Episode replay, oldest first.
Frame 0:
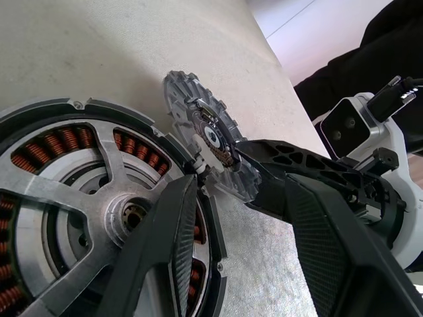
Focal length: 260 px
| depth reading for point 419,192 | 15cm. |
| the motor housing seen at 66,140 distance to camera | 9cm. |
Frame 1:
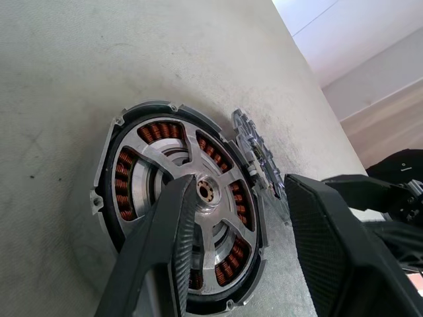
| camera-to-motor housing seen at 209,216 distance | 13cm. |
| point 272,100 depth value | 32cm. |
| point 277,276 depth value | 18cm. |
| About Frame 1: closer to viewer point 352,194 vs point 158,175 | Point 158,175. |
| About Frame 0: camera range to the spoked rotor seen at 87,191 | 9cm. |
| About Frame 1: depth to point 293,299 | 18cm. |
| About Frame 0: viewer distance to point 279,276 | 20cm. |
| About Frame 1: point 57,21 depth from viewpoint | 13cm. |
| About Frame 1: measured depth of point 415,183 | 17cm. |
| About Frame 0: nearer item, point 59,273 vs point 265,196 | Point 59,273. |
